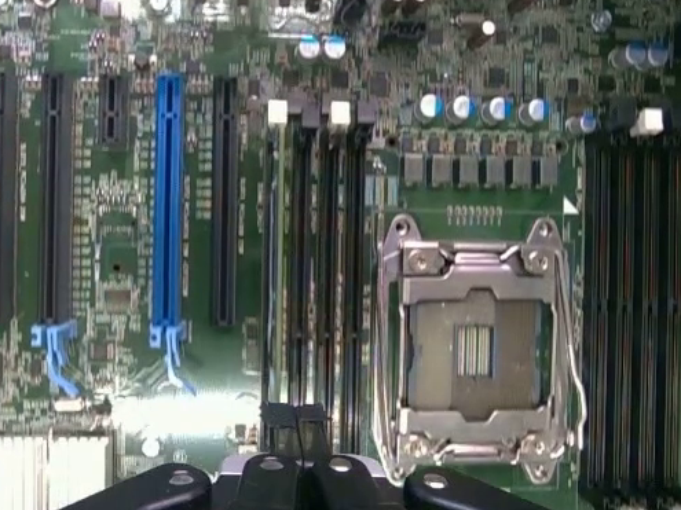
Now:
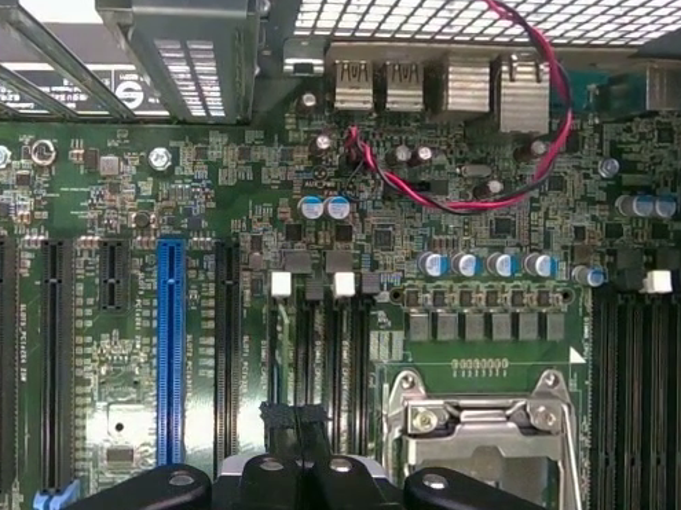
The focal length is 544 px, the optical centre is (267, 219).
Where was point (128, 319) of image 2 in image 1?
[127, 160]
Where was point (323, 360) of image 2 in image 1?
[319, 204]
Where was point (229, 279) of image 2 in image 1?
[226, 113]
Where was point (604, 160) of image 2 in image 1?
[597, 13]
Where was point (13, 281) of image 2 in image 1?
[13, 118]
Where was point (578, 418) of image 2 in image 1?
[571, 267]
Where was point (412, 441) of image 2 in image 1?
[406, 281]
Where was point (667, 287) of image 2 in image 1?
[659, 126]
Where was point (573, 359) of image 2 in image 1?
[566, 209]
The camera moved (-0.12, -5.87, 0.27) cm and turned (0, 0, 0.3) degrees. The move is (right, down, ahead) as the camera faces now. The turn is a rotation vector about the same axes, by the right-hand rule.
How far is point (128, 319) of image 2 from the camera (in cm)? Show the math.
In image 1: (127, 160)
Lens distortion: small
Without the rotation = (127, 160) rotated by (0, 0, -0.3) degrees = (127, 161)
Parallax in y = 161 - 319 = -158 px
Pixels from centre = 161 - 219 = -58 px
Depth = (focal length * move down - pixels from centre * move ahead) / parallax = (544 * (-5.87) - (-58) * 0.27) / (-158) = (-3193.28 - (-15.66)) / (-158) = -3177.62 / (-158) = 20.1 cm
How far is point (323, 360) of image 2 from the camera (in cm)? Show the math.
In image 1: (319, 204)
Lens distortion: small
Without the rotation = (319, 204) rotated by (0, 0, -0.3) degrees = (319, 204)
Parallax in y = 204 - 360 = -156 px
Pixels from centre = 204 - 219 = -15 px
Depth = (focal length * move down - pixels from centre * move ahead) / parallax = (544 * (-5.87) - (-15) * 0.27) / (-156) = (-3193.28 - (-4.05)) / (-156) = -3189.23 / (-156) = 20.4 cm
